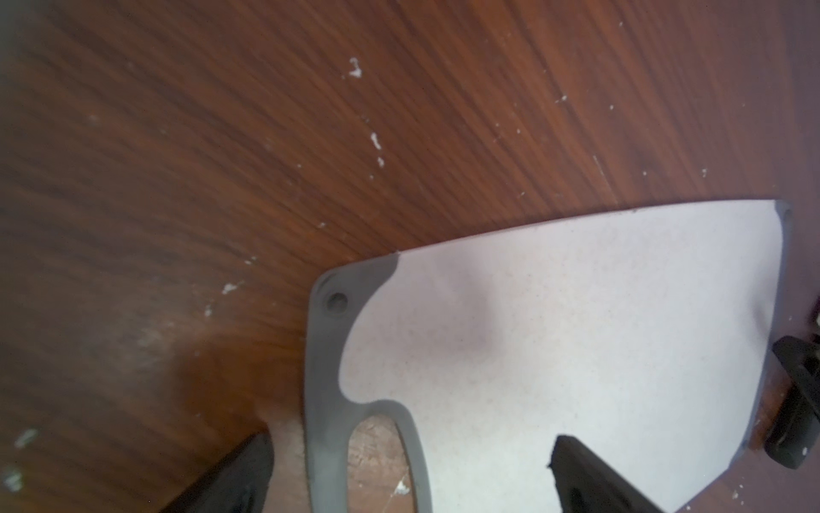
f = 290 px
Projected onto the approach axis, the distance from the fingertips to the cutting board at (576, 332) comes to 5.3 centimetres.
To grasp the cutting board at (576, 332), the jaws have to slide right.
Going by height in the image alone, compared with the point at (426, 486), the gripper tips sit higher.
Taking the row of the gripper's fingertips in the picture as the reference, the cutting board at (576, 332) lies above it.
